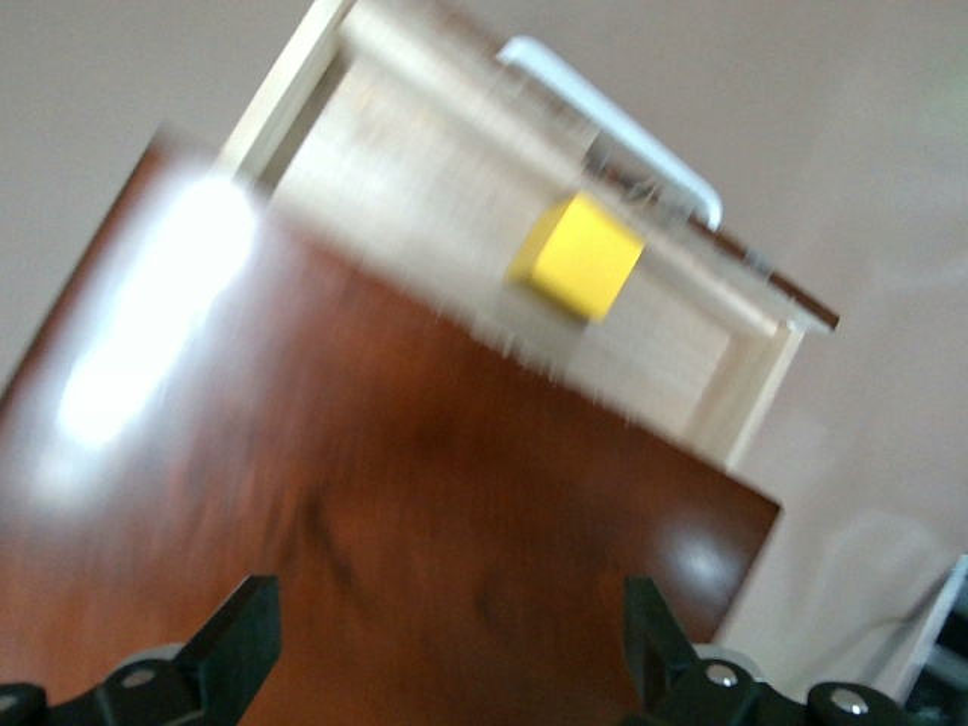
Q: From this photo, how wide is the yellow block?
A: 62 millimeters
